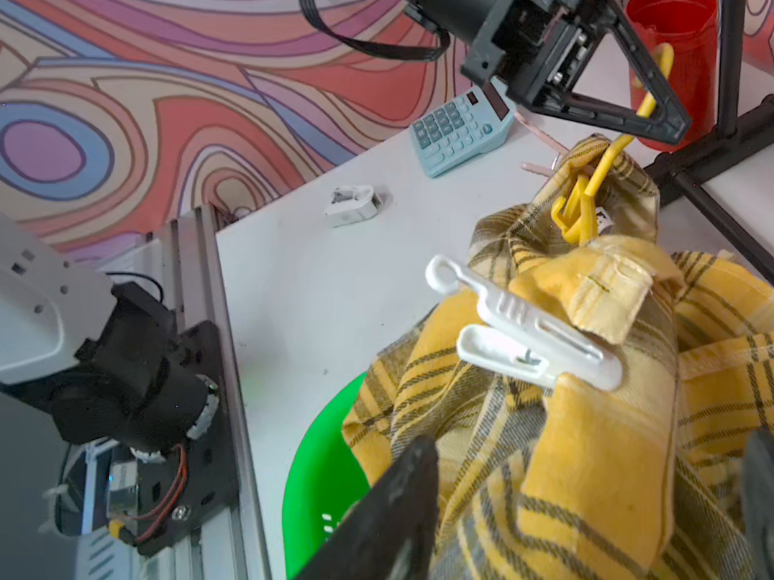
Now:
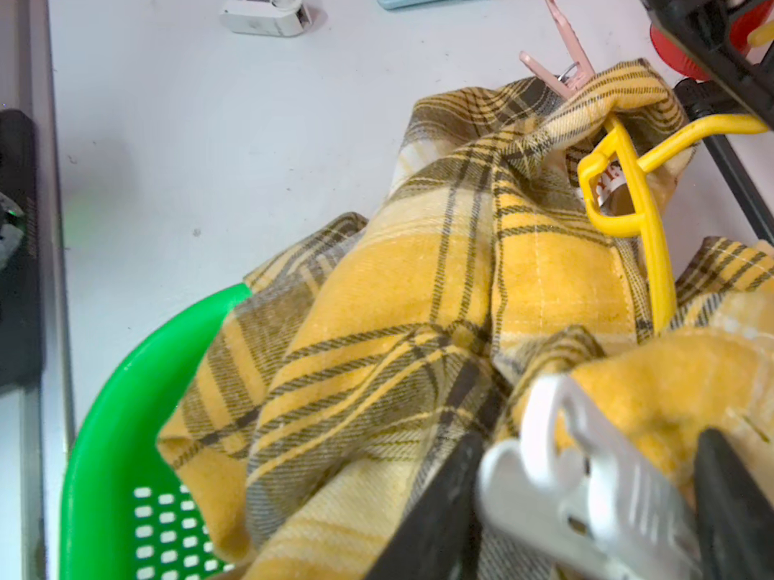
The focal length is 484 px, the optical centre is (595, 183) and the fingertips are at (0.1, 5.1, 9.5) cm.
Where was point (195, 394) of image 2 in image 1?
[359, 400]
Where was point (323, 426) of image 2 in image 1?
[430, 404]
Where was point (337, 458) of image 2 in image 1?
[438, 419]
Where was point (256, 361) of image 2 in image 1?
[391, 378]
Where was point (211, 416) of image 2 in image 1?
[369, 409]
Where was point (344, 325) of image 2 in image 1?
[437, 344]
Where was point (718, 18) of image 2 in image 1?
[556, 92]
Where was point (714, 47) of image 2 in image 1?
[568, 108]
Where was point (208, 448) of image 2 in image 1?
[368, 430]
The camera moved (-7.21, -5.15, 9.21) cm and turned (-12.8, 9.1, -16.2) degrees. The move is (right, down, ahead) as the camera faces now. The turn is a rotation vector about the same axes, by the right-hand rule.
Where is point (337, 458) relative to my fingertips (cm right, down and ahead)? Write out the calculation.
Match in image 1: (438, 419)
Lens distortion: small
Without the rotation = (438, 419) rotated by (12.8, -9.1, 16.2) degrees = (317, 247)
Parallax in y = 247 - 458 = -211 px
Pixels from centre = 247 - 183 = 64 px
Depth = (focal length × move down - pixels from centre × move ahead) / parallax = (484 × (-5.15) - 64 × 9.21) / (-211) = (-2492.6 - 589.44) / (-211) = -3082.04 / (-211) = 14.6 cm
Right of the camera ≈ -7.8 cm
Down from the camera ≈ 7.8 cm
From the fingertips = (right, down, depth) - fingertips = (-7.8, 7.8, 14.6) - (0.1, 5.1, 9.5) = (-7.9, 2.7, 5.1) cm
Would the fingertips close on that exact spot? no
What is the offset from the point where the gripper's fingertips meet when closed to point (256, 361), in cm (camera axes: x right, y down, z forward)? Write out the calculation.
Match in image 1: (391, 378)
Lens distortion: small
Without the rotation = (391, 378) rotated by (12.8, -9.1, 16.2) degrees = (273, 197)
Parallax in y = 197 - 361 = -164 px
Pixels from centre = 197 - 183 = 14 px
Depth = (focal length × move down - pixels from centre × move ahead) / parallax = (484 × (-5.15) - 14 × 9.21) / (-164) = (-2492.6 - 128.94) / (-164) = -2621.54 / (-164) = 16.0 cm
Right of the camera ≈ -11.2 cm
Down from the camera ≈ 5.5 cm
From the fingertips = (right, down, depth) - fingertips = (-11.2, 5.5, 16.0) - (0.1, 5.1, 9.5) = (-11.3, 0.4, 6.5) cm
Would the fingertips close on that exact spot? no
